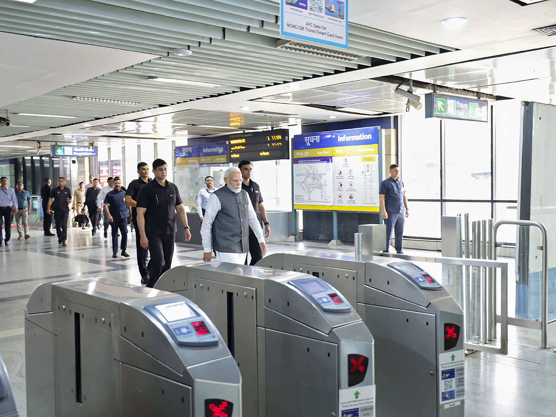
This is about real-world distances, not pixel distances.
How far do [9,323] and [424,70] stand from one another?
540 cm

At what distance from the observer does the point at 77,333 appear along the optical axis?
2.32 meters

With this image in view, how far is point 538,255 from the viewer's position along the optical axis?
4895 millimetres

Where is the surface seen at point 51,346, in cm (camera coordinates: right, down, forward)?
(-109, 66, 252)

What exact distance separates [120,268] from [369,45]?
5284 mm

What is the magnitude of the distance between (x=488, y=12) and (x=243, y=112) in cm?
594

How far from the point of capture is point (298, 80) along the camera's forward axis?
7004 millimetres

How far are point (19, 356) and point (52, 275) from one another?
393cm

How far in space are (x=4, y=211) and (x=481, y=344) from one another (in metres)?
10.8

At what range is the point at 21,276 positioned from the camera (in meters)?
7.88

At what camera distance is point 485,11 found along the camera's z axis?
4.33 m

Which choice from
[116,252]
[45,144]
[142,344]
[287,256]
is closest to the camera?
[142,344]

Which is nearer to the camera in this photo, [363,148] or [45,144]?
[363,148]

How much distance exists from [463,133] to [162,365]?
9.98 m

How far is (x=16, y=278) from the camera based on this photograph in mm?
7727

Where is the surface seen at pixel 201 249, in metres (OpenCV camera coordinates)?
(-1.59, 0.87, 10.93)

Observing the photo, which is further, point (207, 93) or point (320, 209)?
point (320, 209)

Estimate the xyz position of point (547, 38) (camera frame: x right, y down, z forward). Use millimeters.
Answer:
(2659, -1676, 5160)

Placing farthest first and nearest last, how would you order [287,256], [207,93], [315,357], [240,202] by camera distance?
[207,93] → [240,202] → [287,256] → [315,357]

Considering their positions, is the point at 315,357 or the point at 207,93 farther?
the point at 207,93

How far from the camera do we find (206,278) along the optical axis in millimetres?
2939

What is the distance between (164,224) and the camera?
572 centimetres

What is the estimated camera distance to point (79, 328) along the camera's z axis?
231 cm
